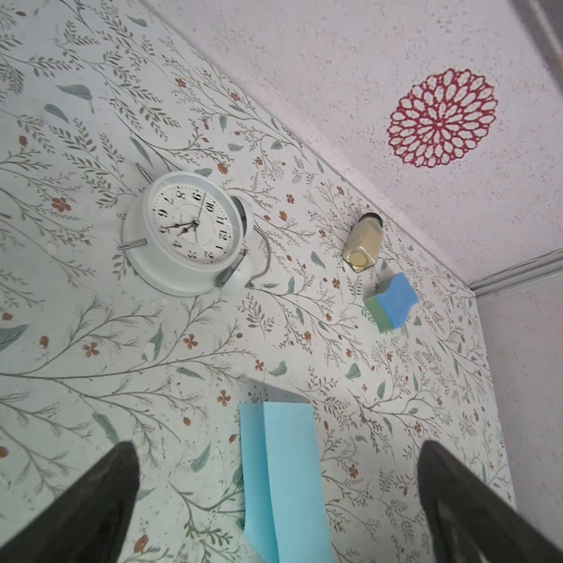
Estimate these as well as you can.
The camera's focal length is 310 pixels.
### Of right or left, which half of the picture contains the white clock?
left

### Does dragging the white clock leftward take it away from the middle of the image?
yes

